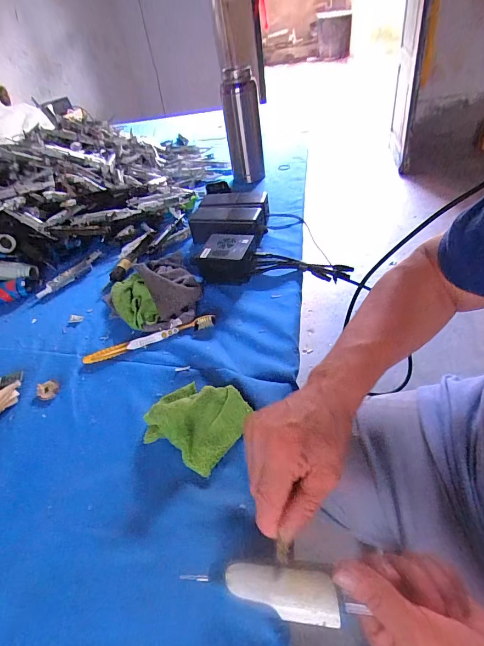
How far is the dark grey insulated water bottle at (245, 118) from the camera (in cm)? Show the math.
Opposite edges: (235, 68), (251, 185)
Real size: about 26.0 cm
Size in the image = sqrt((251 - 235)^2 + (185 - 68)^2) = 118 px
Focal length: about 350 px
Depth = focal length * real size / size in the image = 350 * 26.0 / 118 = 77.1 cm
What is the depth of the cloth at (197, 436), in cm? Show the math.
Opposite edges: (159, 399), (235, 444)
Real size: about 9.3 cm
Size in the image = sqrt((235 - 159)^2 + (444 - 399)^2) = 88 px
Depth = focal length * real size / size in the image = 350 * 9.3 / 88 = 37.0 cm
